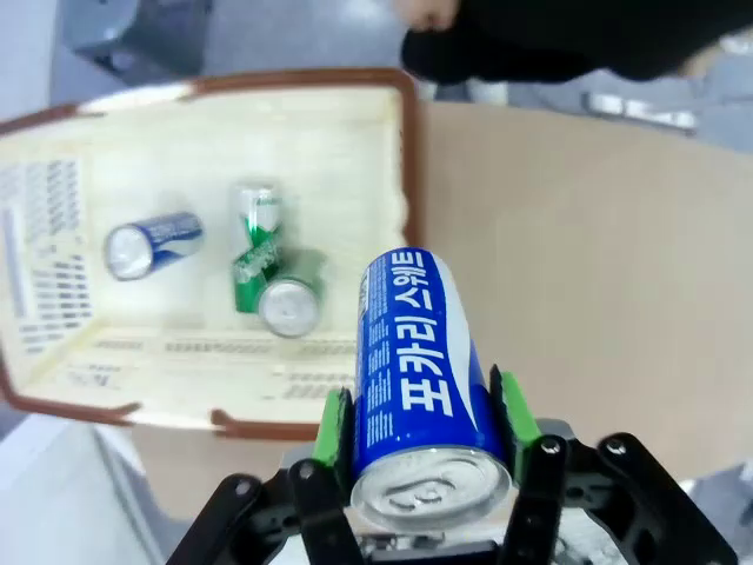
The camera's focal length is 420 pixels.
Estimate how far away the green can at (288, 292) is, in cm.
34.2
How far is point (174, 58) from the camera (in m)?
0.980
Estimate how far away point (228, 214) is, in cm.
44.1
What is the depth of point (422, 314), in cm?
14.7
